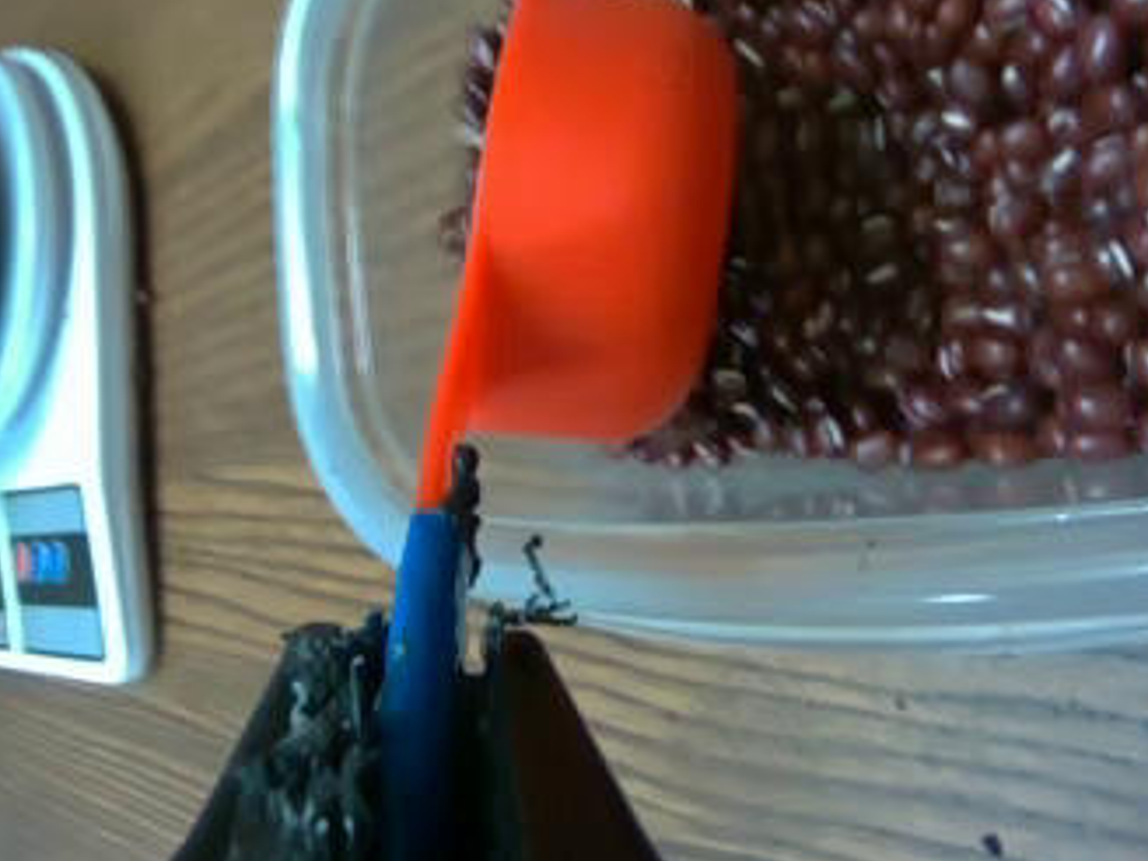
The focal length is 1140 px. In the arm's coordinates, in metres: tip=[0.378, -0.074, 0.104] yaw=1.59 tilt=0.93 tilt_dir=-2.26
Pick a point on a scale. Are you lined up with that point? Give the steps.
Scale: at (33, 526)
Where the gripper would land if it went straight down: (738, 623)
Error right in the picture ≈ -0.306 m
Error up in the picture ≈ -0.018 m, ignoring height (the point only appears above the landing spot because of the viewpoint)
Picture right, in the arm's axes = (cos(yaw), sin(yaw)) = (cos(1.59), sin(1.59)) = (-0.019, 1.000)
Picture up, in the arm's axes = (-sin(yaw), cos(yaw)) = (-1.000, -0.019)
Move = error right · picture right + error up · picture up = -0.306 · (-0.019, 1.000) + (-0.018) · (-1.000, -0.019) = (0.024, -0.306) m
New position = tip + move = (0.378, -0.074) + (0.024, -0.306) = (0.402, -0.380) m
Length of the move = √(0.024² + (-0.306)²) = 0.307 m
Lined up (within 0.02 m)? 0.307 ≥ 0.02, so no
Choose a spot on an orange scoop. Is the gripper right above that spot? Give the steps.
Orange scoop: at (610, 141)
Where the gripper would land if it went straight down: (738, 623)
Error right in the picture ≈ -0.012 m
Error up in the picture ≈ 0.055 m
Picture right, in the arm's axes = (cos(yaw), sin(yaw)) = (cos(1.59), sin(1.59)) = (-0.019, 1.000)
Picture up, in the arm's axes = (-sin(yaw), cos(yaw)) = (-1.000, -0.019)
Move = error right · picture right + error up · picture up = -0.012 · (-0.019, 1.000) + 0.055 · (-1.000, -0.019) = (-0.055, -0.013) m
New position = tip + move = (0.378, -0.074) + (-0.055, -0.013) = (0.323, -0.087) m
Length of the move = √((-0.055)² + (-0.013)²) = 0.057 m
Lined up (within 0.02 m)? 0.057 ≥ 0.02, so no
